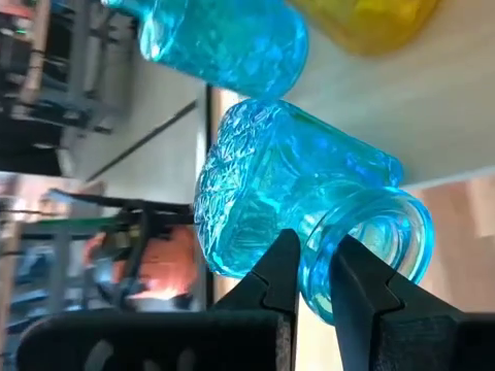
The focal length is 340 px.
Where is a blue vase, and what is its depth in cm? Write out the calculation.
Pixel: (234, 41)
Edges: (140, 48), (307, 48)
Size in the image = 307 − 140 = 167 px
Actual size ≈ 9.6 cm
Distance = focal length × actual size / size in the image = 340 × 9.6 / 167 = 19.5 cm
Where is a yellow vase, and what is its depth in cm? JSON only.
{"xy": [371, 26], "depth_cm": 14.7}
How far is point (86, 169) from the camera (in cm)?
435.5
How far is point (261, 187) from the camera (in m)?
0.119
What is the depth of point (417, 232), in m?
0.109
